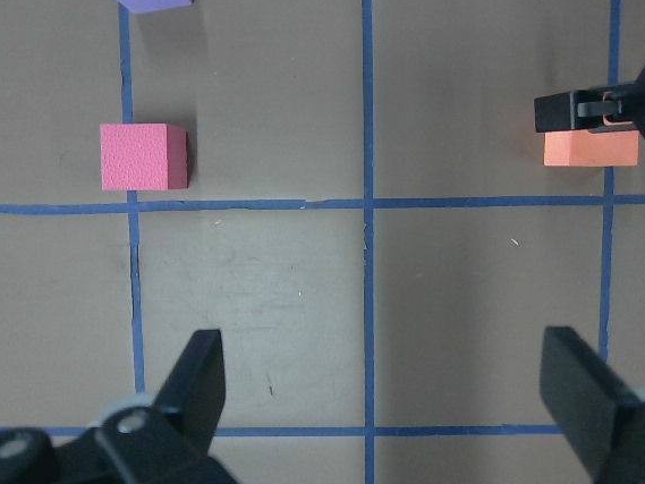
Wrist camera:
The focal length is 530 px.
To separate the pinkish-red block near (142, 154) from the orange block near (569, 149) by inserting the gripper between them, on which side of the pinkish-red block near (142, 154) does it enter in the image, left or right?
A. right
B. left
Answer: A
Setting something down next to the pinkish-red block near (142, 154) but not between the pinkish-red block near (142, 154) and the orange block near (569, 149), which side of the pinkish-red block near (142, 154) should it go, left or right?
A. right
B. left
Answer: B
